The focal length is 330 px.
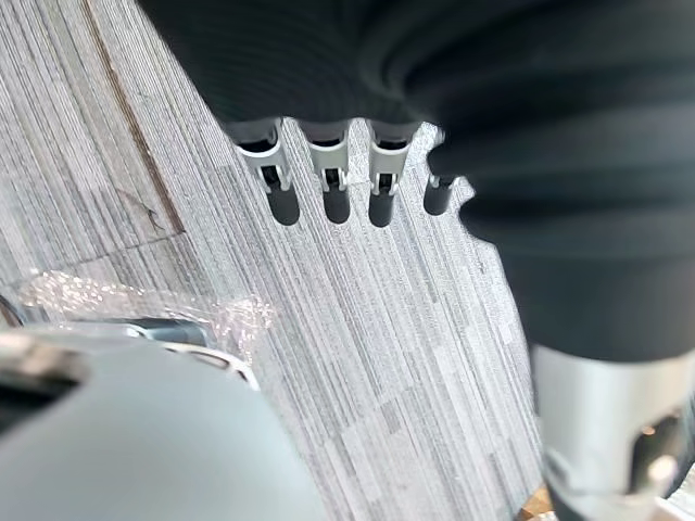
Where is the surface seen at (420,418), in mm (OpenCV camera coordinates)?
(142, 328, 730)

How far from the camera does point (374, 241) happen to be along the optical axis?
0.681m

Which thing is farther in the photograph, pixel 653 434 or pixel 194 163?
pixel 194 163

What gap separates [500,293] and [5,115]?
971mm

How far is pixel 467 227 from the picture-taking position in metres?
0.071

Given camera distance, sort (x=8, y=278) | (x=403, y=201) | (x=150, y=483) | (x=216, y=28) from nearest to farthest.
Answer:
(x=216, y=28) < (x=150, y=483) < (x=8, y=278) < (x=403, y=201)

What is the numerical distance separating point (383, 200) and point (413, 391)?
0.626 meters

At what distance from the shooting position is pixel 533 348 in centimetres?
7.3

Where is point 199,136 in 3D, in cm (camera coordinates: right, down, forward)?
(-26.4, -22.5, 55.2)

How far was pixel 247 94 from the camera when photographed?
0.080 metres

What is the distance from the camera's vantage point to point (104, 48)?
0.506m

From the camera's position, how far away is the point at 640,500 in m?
0.074

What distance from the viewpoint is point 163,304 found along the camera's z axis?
53.3cm

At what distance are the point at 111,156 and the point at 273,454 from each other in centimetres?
54.2

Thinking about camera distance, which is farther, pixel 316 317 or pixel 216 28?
pixel 316 317

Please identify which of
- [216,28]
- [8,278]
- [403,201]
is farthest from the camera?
[403,201]

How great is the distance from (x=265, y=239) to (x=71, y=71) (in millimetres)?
375

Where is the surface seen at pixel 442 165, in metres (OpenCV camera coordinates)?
(0.018, -0.022, 0.068)

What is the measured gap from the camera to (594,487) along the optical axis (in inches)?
2.95

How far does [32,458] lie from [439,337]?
716 mm

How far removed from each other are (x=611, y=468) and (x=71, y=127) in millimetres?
691

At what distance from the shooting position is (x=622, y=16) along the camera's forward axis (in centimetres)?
3.9

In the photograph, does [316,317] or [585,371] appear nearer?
[585,371]
